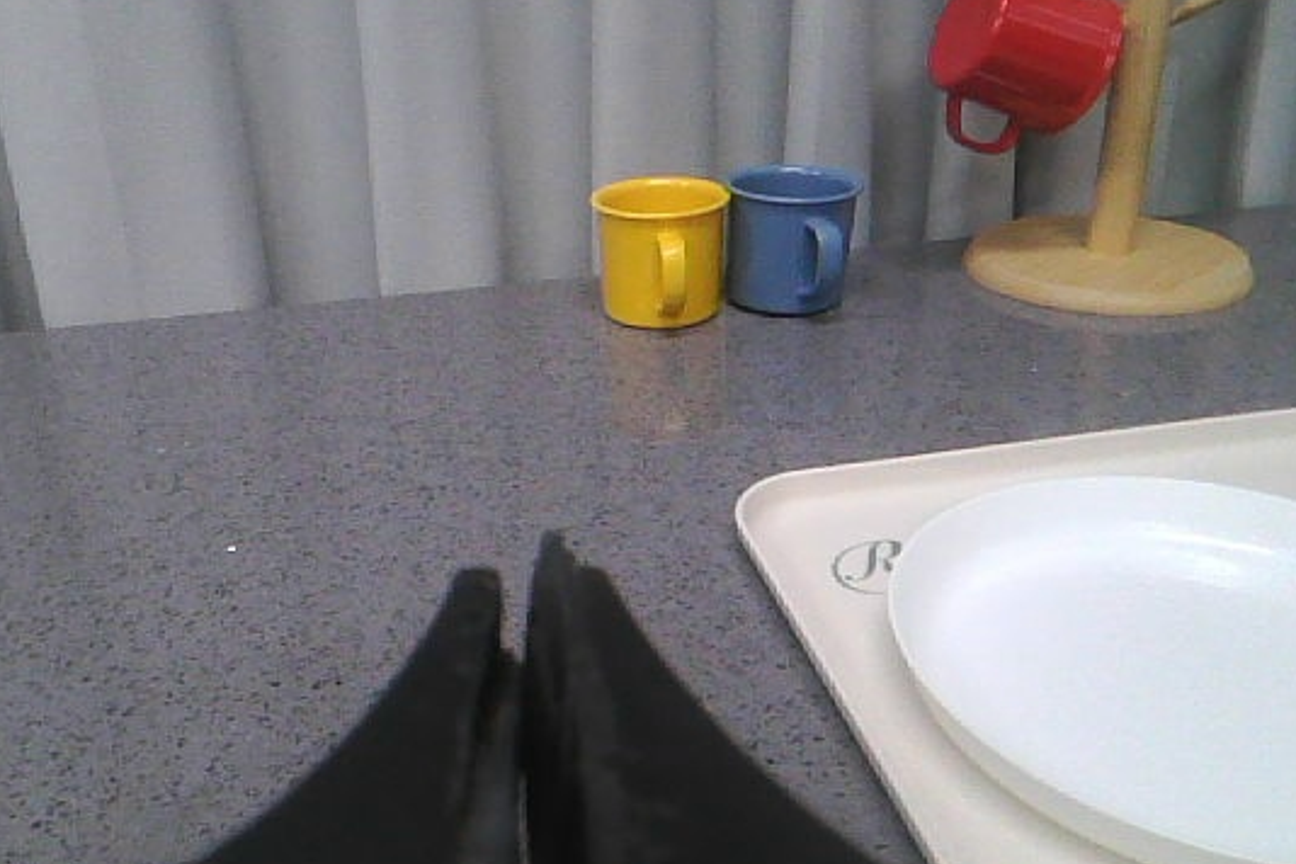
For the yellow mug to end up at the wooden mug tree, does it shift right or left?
Right.
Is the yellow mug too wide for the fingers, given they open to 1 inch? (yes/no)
Yes.
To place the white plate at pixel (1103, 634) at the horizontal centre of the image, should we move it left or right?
Left.
